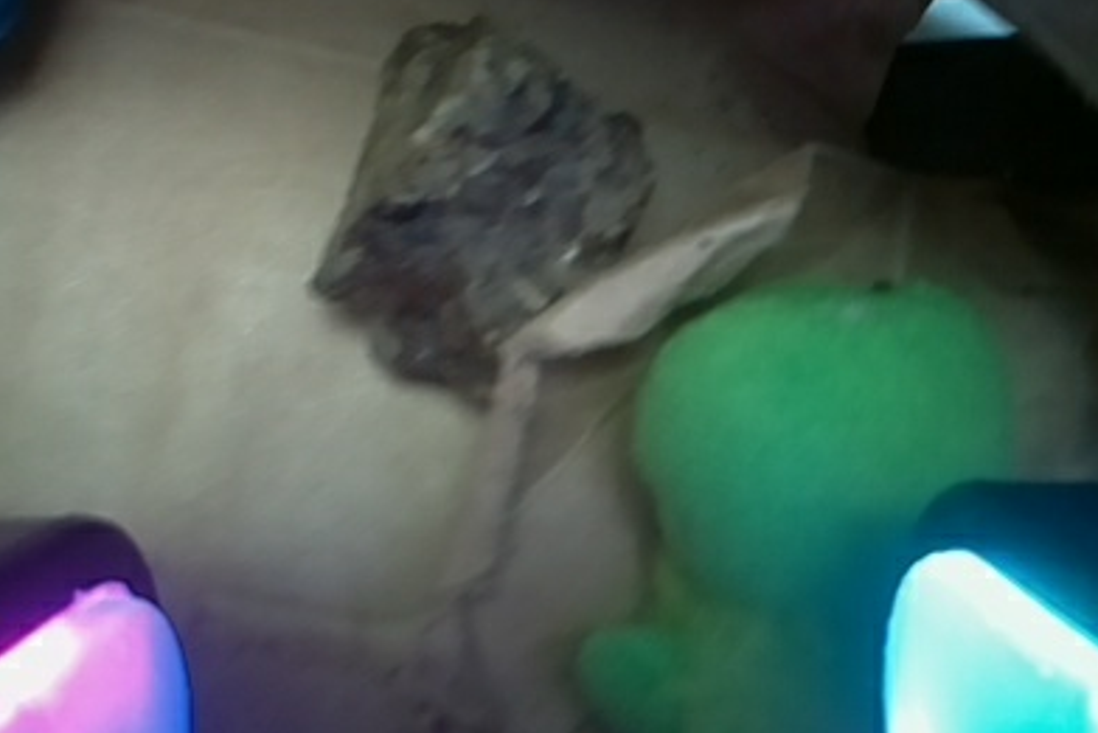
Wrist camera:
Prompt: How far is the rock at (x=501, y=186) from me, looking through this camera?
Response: ~3.5in

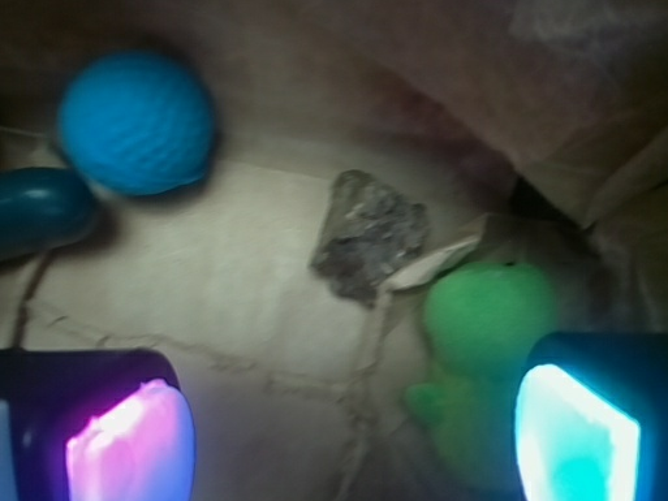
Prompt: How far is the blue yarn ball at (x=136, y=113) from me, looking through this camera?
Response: ~4.3in

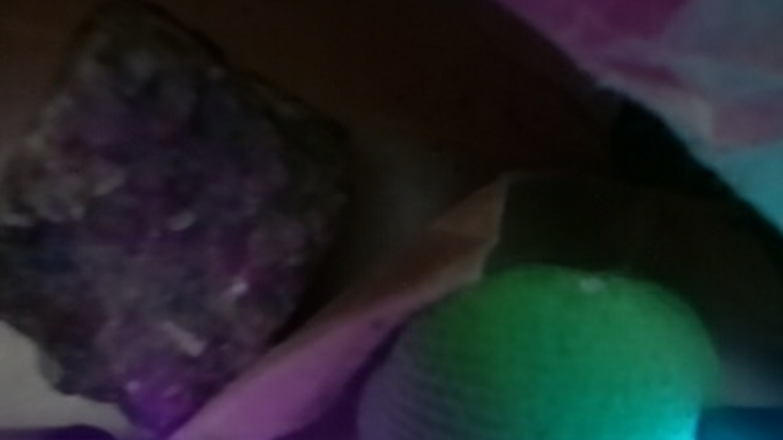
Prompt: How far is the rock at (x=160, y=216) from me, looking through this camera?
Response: ~2.0in

